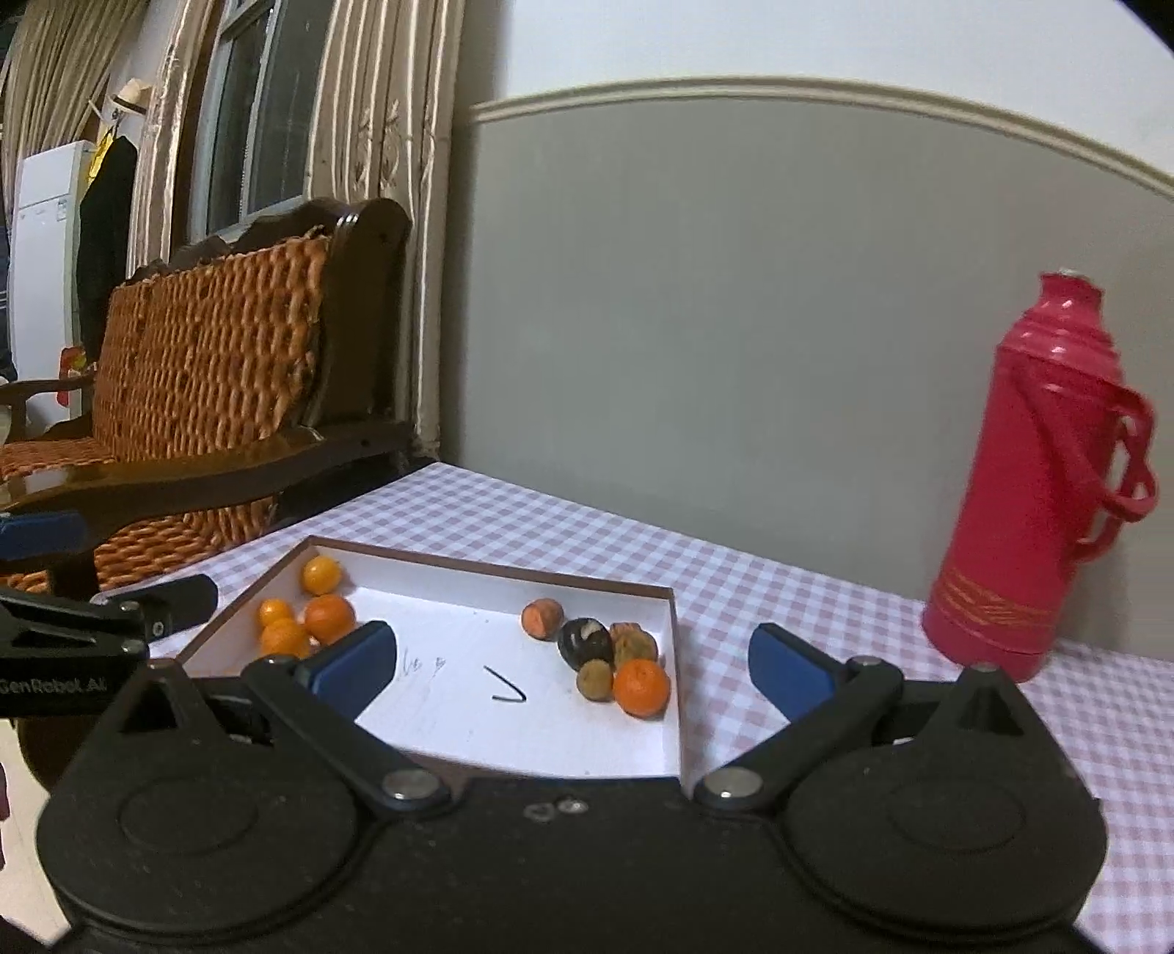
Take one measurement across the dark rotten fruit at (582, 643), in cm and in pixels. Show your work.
Real size: about 4.0 cm
Opposite edges: (558, 648), (610, 638)
Size in pixels = sqrt((610 - 558)^2 + (648 - 638)^2) = 53 px
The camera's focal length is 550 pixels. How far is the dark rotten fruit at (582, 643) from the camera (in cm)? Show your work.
Depth = focal length * real size / size in pixels = 550 * 4.0 / 53 = 41.5 cm
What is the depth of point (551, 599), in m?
0.445
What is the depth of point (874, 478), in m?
0.549
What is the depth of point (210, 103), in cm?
128.0
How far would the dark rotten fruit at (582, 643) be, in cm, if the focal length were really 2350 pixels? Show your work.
Depth = focal length * real size / size in pixels = 2350 * 4.0 / 53 = 177.4 cm
